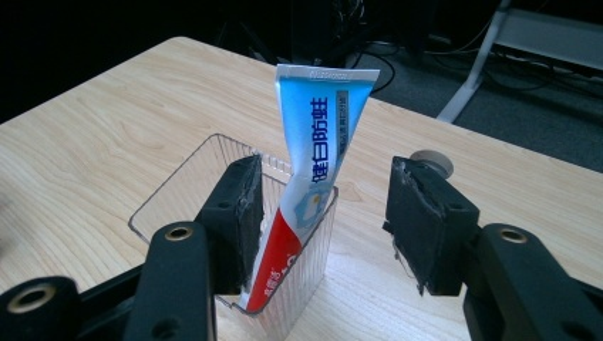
Q: distance from the toothpaste tube near (313, 158) to pixel (595, 104) (cm)? Return JSON.
A: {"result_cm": 189.5}
Q: Depth reading at the toothpaste tube near (313, 158) (cm)? Return JSON.
A: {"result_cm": 15.2}
Q: Please determine whether pixel (59, 121) is closer to the camera than pixel (50, 165). Return JSON.
A: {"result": false}
Q: I'm trying to figure out if pixel (386, 262) or pixel (595, 104) is closer to the camera. Which? Return JSON.
A: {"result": "pixel (386, 262)"}
Q: How far apart, point to point, are pixel (452, 313) and pixel (50, 165) (cm)? Return JSON.
A: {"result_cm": 47.8}
Q: Depth check: which is nearer the camera, pixel (452, 313) or pixel (507, 50)? Return JSON.
A: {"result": "pixel (452, 313)"}
